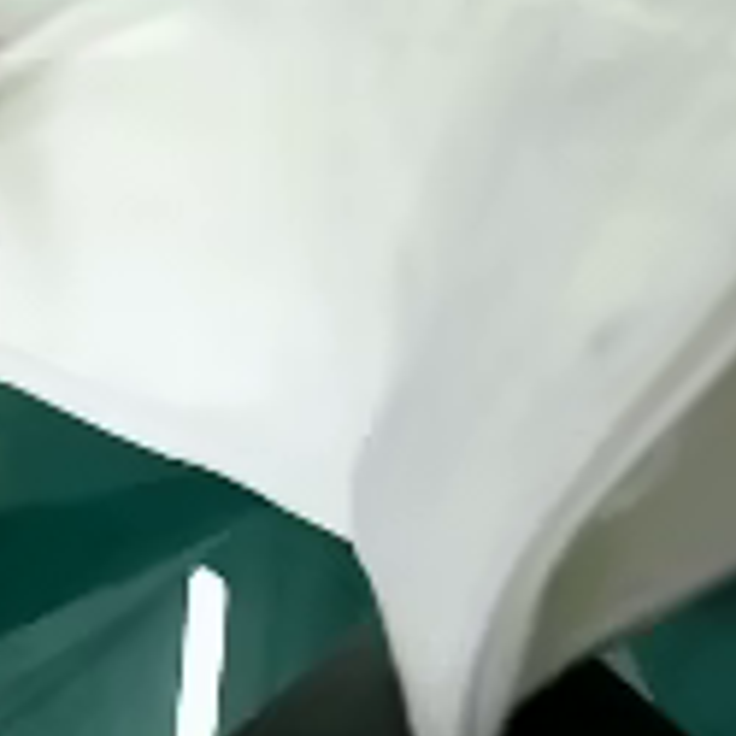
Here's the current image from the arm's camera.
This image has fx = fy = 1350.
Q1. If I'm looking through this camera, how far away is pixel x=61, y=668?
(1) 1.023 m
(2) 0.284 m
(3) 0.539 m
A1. (3) 0.539 m

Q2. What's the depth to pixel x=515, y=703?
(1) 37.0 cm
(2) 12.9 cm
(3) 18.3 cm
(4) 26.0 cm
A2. (2) 12.9 cm

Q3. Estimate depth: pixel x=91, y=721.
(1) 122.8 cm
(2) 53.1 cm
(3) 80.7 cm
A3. (2) 53.1 cm

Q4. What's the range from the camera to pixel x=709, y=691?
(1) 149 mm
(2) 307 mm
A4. (2) 307 mm

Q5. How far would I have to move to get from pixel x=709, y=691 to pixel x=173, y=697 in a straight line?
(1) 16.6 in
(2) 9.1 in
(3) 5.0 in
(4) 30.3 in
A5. (2) 9.1 in

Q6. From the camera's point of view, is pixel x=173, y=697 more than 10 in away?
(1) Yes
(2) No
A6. (1) Yes

